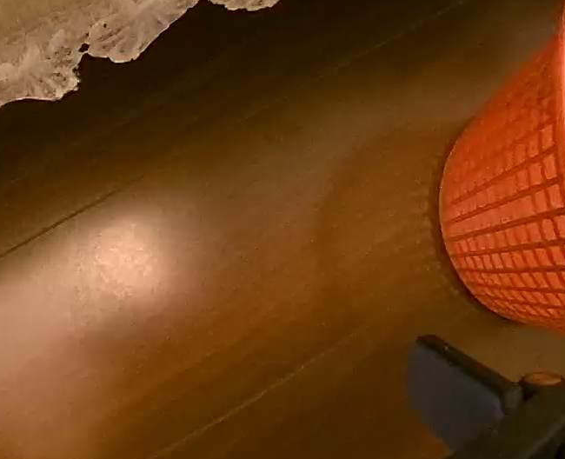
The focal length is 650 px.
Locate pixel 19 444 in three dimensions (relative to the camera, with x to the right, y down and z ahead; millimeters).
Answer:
(-142, 123, 327)

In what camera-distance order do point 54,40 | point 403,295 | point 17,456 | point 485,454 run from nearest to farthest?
point 485,454 < point 54,40 < point 17,456 < point 403,295

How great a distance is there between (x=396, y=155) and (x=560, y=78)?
0.559 ft

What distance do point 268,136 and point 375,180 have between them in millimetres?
68

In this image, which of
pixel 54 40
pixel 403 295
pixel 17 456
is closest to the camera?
pixel 54 40

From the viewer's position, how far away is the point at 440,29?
15.39 inches

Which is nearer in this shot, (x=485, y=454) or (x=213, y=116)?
(x=485, y=454)

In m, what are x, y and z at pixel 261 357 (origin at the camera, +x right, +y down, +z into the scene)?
(-0.011, 0.071, 0.355)

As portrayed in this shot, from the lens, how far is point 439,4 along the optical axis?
0.392m

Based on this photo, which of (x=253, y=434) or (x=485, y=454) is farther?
(x=253, y=434)

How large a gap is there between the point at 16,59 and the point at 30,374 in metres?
0.187

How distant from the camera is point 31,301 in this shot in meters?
0.336

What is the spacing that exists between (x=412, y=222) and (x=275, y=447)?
150mm

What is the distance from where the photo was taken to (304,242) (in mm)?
367

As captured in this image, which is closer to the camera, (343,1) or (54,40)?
(54,40)

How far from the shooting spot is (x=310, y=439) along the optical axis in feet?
1.161

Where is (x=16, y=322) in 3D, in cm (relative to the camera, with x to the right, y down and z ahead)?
(-14.4, 5.3, 33.3)

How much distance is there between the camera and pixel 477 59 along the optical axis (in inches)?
15.49

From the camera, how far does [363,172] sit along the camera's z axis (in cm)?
37.6

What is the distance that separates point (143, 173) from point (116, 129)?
2.9 cm

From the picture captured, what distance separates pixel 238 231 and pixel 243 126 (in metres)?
0.059

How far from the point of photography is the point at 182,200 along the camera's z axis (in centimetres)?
35.5

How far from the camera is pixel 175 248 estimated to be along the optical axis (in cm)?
35.3
